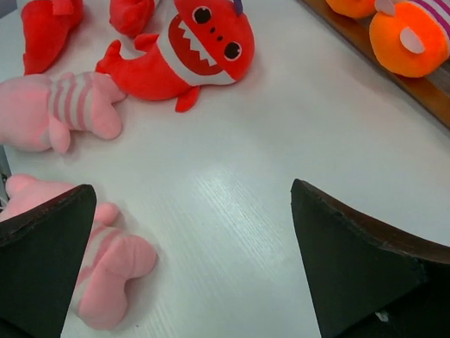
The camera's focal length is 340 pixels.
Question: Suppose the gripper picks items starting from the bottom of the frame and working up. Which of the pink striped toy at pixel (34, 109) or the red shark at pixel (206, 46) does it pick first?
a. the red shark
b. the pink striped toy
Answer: b. the pink striped toy

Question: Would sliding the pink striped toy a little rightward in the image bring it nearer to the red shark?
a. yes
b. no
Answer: a. yes

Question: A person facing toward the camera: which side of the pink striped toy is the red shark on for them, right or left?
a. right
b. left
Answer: b. left

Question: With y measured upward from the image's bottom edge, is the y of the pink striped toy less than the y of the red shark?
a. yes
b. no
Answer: a. yes

